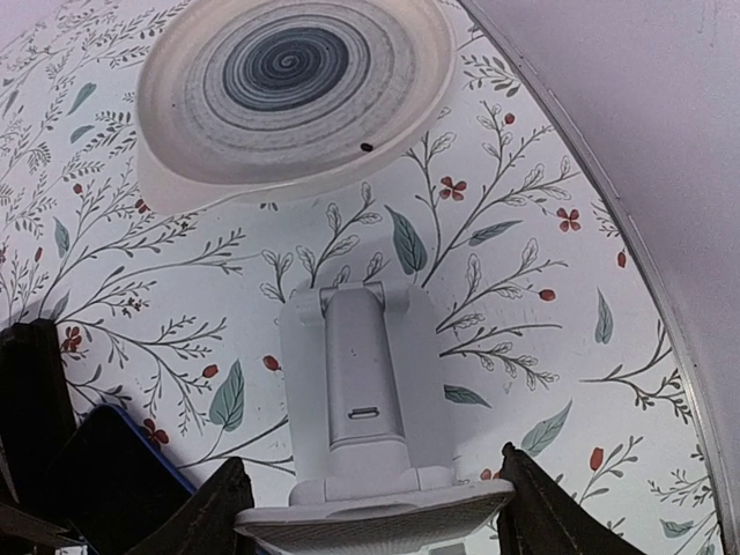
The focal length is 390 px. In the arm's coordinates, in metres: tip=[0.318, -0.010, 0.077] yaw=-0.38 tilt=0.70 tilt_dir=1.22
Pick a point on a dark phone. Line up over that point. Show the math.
Dark phone: at (113, 485)
Spot straight below the gripper: (376, 477)
Gap right in the picture ~ -0.130 m
Gap up in the picture ~ -0.033 m
Picture right, in the arm's axes = (cos(yaw), sin(yaw)) = (cos(-0.38), sin(-0.38)) = (0.929, -0.371)
Picture up, in the arm's axes = (-sin(yaw), cos(yaw)) = (0.371, 0.929)
Move = gap right * picture right + gap up * picture up = -0.130 * (0.929, -0.371) + (-0.033) * (0.371, 0.929) = (-0.133, 0.018) m
Goal = tip + move = (0.318, -0.010) + (-0.133, 0.018) = (0.185, 0.008) m
Distance to move = sqrt((-0.133)**2 + 0.018**2) = 0.134 m
Lined up already (within 0.02 m)? 0.134 >= 0.02, so no
